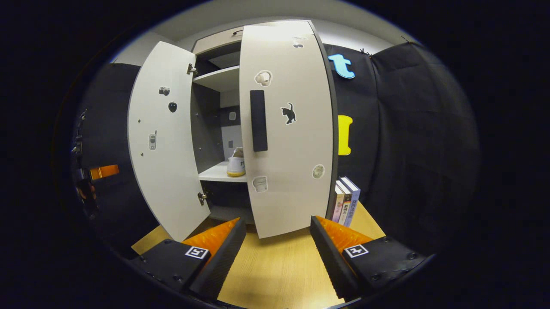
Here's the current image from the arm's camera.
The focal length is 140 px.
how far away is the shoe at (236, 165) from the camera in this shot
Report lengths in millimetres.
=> around 447 millimetres
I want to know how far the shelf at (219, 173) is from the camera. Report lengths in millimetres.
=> around 504 millimetres
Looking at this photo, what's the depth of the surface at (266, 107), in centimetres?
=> around 31.7 centimetres
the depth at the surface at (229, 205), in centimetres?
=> around 57.3 centimetres
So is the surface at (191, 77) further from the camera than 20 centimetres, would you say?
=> yes
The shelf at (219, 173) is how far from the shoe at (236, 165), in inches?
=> around 4.5 inches
